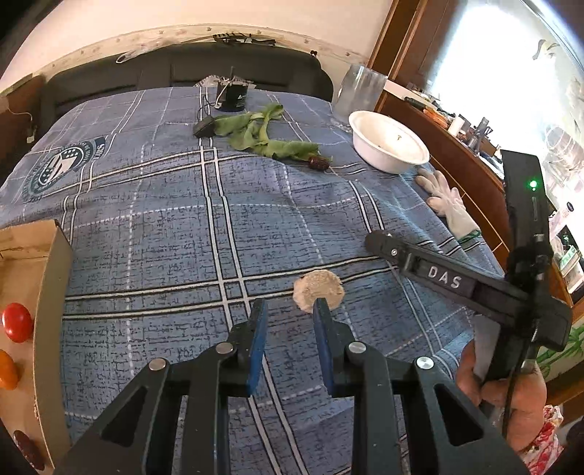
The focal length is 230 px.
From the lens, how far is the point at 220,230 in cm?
17.6

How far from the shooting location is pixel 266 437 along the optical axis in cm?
9.5

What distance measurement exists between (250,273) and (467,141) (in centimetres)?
89.9

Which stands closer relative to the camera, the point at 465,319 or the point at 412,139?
the point at 465,319

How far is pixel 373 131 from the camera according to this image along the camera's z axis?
0.35m

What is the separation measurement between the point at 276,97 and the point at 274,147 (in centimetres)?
28.8

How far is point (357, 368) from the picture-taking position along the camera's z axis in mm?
69

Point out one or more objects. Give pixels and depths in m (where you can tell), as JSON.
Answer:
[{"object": "cardboard box", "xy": [51, 292]}, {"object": "beige rough round fruit", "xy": [318, 289], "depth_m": 0.146}]

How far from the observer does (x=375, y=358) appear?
0.07m

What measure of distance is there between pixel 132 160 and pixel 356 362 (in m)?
0.28

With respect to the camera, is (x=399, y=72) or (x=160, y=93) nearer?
(x=160, y=93)

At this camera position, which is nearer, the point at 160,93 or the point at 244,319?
the point at 244,319

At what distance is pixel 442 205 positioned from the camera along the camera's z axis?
28.3cm

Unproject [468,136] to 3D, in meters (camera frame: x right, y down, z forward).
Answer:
(0.665, -0.409, 0.568)

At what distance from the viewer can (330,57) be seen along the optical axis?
1041mm

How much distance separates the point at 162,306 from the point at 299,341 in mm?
94

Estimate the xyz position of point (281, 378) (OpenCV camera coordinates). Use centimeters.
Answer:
(-0.6, 8.2, 12.2)

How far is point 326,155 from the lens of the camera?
306 mm
